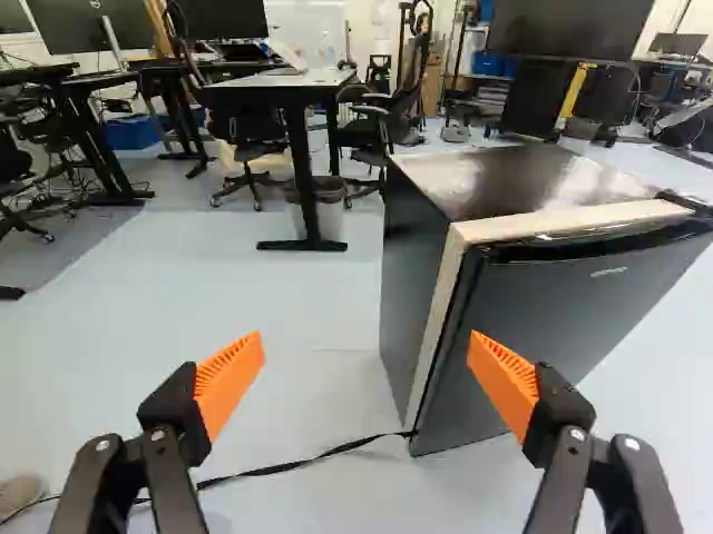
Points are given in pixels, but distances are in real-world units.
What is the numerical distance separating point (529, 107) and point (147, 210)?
443.3cm

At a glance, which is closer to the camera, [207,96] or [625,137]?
[207,96]

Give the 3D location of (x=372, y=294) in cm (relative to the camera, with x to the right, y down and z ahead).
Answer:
(2.9, 8.5, 139.1)

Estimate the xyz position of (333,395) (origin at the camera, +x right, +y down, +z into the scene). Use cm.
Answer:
(-12.5, 43.9, 99.3)

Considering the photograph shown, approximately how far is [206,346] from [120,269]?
931 millimetres

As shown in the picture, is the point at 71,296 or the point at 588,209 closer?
the point at 588,209

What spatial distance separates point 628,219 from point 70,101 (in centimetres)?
273.1

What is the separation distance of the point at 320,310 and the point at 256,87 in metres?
0.905

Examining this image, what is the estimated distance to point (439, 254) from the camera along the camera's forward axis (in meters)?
0.440

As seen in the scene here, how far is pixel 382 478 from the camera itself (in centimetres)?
80.3

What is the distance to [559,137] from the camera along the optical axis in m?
3.471

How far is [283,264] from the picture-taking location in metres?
1.588

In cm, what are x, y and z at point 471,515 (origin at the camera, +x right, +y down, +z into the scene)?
(29.7, 67.5, 74.2)

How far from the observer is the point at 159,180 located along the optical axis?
261.5 cm

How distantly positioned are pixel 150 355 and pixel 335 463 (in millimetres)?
904

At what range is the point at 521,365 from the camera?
0.143 meters

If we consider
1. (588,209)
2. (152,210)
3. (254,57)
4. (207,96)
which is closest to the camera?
(588,209)

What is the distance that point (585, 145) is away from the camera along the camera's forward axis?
3.360 metres

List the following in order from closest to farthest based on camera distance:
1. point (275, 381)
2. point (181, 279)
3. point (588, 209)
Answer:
point (588, 209) → point (275, 381) → point (181, 279)

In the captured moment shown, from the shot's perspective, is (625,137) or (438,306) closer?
(438,306)

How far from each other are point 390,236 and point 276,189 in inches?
81.18

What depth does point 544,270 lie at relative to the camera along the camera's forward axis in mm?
367

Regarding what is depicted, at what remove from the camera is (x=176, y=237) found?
182.3cm
